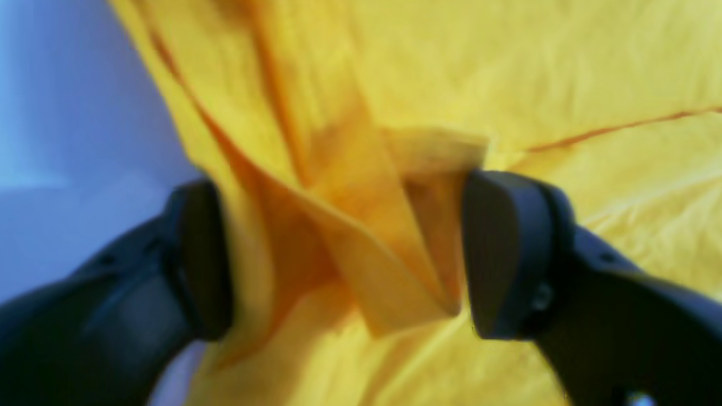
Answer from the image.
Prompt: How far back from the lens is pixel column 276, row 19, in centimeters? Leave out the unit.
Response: 10.0

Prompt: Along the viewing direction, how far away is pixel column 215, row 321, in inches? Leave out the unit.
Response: 3.5

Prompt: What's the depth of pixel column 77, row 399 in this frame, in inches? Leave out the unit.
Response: 2.3

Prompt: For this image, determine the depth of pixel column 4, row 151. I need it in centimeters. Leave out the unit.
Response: 10.0

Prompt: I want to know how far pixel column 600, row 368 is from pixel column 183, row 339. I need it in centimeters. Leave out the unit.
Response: 8.3

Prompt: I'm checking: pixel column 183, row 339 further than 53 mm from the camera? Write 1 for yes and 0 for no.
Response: 1

